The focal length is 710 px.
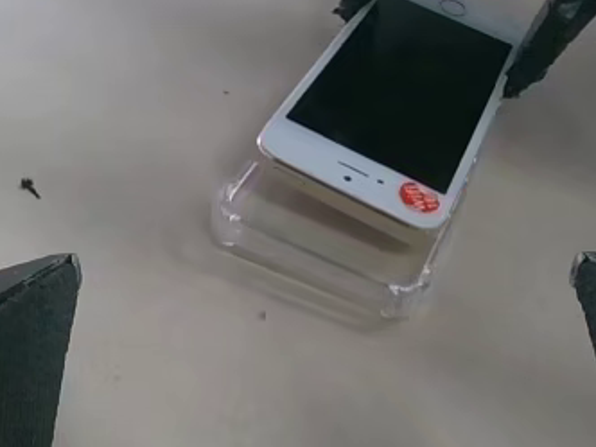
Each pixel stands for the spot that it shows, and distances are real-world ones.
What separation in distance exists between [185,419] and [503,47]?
168 mm

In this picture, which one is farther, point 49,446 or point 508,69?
point 508,69

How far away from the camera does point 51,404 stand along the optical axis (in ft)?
0.282

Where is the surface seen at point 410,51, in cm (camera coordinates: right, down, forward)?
(3.5, -5.5, 22.9)

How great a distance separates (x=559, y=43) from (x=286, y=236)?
4.45 inches

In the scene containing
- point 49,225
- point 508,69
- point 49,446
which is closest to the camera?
point 49,446

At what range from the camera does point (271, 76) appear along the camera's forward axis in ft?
0.763

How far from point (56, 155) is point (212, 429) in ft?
0.301

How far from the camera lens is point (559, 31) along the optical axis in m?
0.224

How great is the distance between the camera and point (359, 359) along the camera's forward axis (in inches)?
6.12

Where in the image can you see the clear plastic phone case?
(309, 246)

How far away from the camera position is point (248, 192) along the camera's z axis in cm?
18.8

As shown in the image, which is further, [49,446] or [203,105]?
[203,105]

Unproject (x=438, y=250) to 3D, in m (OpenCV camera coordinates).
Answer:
(0.036, 0.007, 0.185)

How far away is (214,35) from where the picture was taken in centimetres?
24.5

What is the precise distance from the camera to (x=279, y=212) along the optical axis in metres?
0.184

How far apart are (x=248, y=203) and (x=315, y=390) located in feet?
0.188

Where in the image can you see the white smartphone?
(394, 103)

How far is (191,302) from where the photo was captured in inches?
6.32
